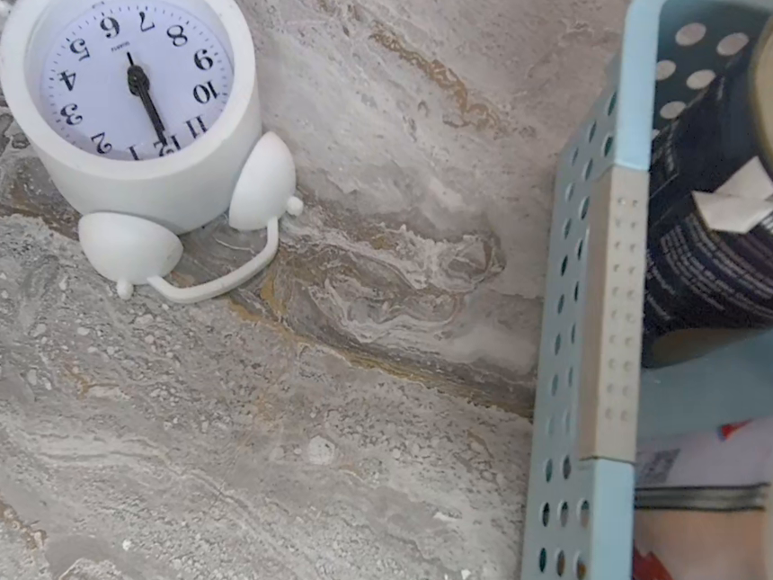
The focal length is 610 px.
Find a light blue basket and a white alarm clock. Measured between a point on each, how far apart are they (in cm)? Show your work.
Light blue basket: pixel (603, 404), depth ~ 15.7 cm
White alarm clock: pixel (129, 78), depth ~ 21.6 cm
Difference in the image plane ~ 18.0 cm
Depth difference = 21.6 - 15.7 = 5.9 cm
Total distance = sqrt(difference in the image plane**2 + depth difference**2) = sqrt(18.0**2 + 5.9**2) = 18.9 cm
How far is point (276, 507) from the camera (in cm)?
22.4
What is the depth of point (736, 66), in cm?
15.7
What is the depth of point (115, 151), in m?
0.213
